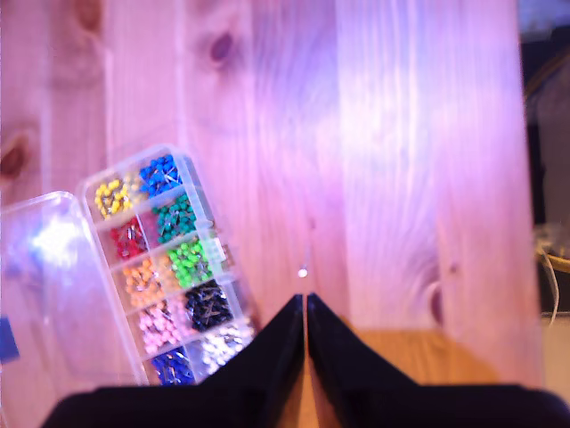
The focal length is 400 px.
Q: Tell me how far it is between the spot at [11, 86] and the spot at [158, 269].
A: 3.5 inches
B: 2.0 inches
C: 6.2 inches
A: C
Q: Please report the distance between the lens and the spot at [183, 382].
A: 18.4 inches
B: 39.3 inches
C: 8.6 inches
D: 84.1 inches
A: C
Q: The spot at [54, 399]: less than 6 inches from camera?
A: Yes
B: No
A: B
